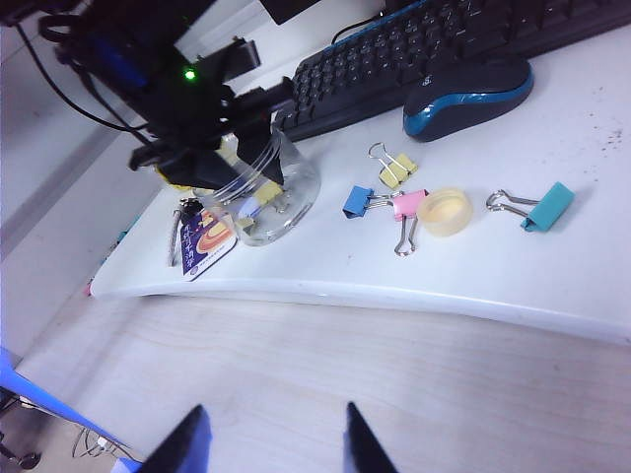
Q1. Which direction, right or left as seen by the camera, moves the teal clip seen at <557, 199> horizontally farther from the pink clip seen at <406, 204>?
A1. right

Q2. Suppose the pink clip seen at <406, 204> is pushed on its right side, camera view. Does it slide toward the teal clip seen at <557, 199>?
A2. no

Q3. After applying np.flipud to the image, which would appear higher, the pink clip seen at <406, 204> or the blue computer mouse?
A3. the pink clip

